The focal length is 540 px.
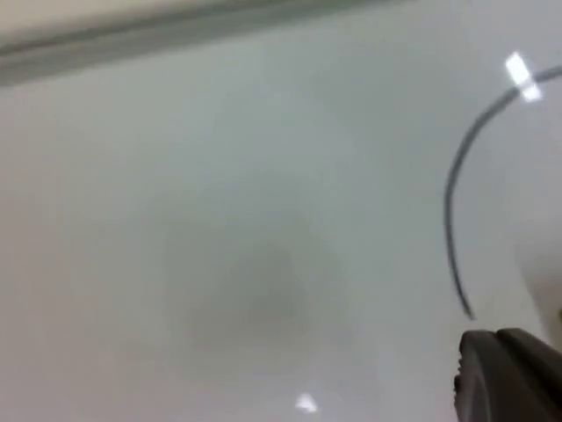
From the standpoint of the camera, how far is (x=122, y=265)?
17.5 cm

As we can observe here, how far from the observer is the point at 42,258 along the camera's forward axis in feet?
0.55

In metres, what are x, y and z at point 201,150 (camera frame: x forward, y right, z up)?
(0.189, -0.029, 0.024)

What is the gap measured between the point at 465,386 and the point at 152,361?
0.10m

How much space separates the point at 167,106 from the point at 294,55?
0.174 ft

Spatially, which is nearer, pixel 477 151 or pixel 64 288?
pixel 64 288

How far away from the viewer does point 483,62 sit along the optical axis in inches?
9.03

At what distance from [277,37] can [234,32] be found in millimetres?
16

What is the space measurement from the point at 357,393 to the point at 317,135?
94mm

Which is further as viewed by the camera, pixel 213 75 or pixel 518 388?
pixel 213 75

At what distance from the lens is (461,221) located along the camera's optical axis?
214 millimetres

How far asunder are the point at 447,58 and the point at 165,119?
11.9cm

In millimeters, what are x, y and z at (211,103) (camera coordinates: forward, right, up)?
(193, -26, 42)

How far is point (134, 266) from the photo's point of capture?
17.6 cm

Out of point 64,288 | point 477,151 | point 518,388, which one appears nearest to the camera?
point 518,388

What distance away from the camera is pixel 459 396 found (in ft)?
0.40

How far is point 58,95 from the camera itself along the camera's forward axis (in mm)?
178

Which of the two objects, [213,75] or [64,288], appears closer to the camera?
[64,288]

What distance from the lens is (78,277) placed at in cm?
17.1

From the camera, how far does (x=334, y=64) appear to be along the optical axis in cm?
20.9

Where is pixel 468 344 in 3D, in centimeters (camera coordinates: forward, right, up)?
(11.3, 3.8, -2.6)

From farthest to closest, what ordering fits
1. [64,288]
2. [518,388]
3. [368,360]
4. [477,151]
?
[477,151] > [368,360] > [64,288] > [518,388]

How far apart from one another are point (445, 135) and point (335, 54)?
0.06m
